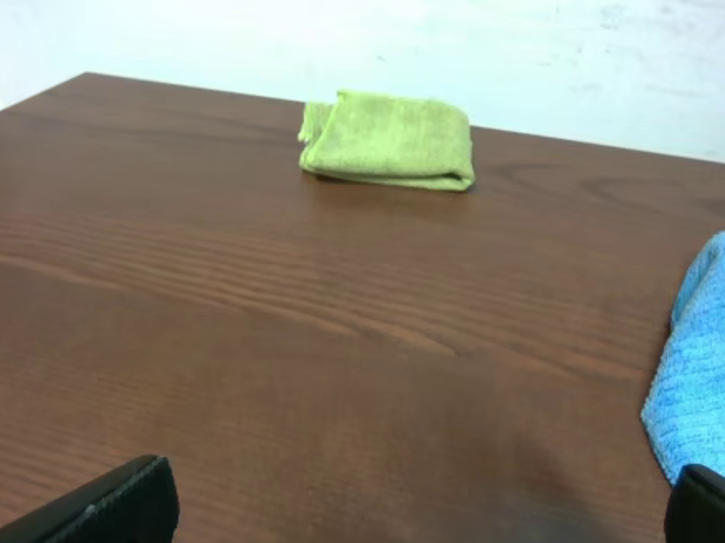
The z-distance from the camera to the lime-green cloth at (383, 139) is 47 centimeters.
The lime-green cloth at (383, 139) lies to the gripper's left.
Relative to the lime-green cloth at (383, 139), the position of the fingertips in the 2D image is lower.
